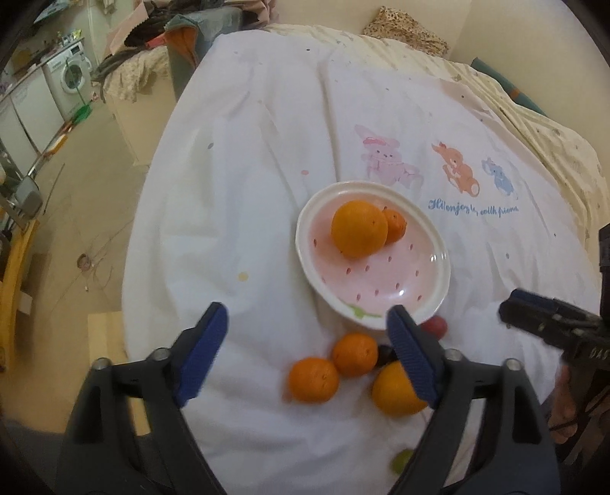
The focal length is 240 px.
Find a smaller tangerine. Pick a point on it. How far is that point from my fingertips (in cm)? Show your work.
Where the fingertips would meet: at (306, 305), depth ≈ 13.1 cm
Smaller tangerine: at (396, 224), depth ≈ 26.8 cm
Ahead = object depth − fingertip depth = 26.8 − 13.1 = 13.7 cm
Right of the fingertips ≈ 10.9 cm
Down from the fingertips ≈ -5.9 cm
Distance = √(ahead² + right² + down²) = √(13.7² + 10.9² + (-5.9)²) = 18.5 cm
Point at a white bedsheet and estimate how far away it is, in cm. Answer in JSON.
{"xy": [267, 160], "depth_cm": 30.9}
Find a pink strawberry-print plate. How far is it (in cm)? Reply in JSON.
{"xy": [381, 281], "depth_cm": 26.3}
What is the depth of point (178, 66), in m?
0.303
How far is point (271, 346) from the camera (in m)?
0.197
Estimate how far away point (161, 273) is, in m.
0.208
